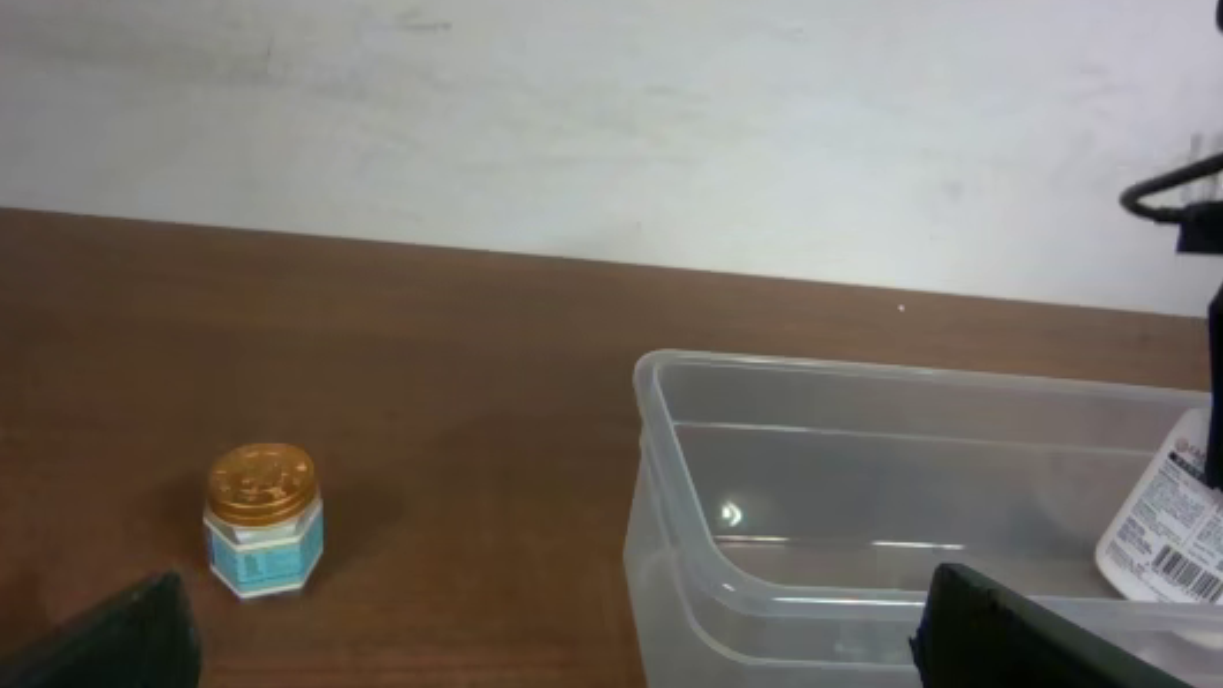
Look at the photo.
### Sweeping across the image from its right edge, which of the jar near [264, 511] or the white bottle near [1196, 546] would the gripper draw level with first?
the white bottle

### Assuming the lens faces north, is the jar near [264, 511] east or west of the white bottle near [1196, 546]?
west

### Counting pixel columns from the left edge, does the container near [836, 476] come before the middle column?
no

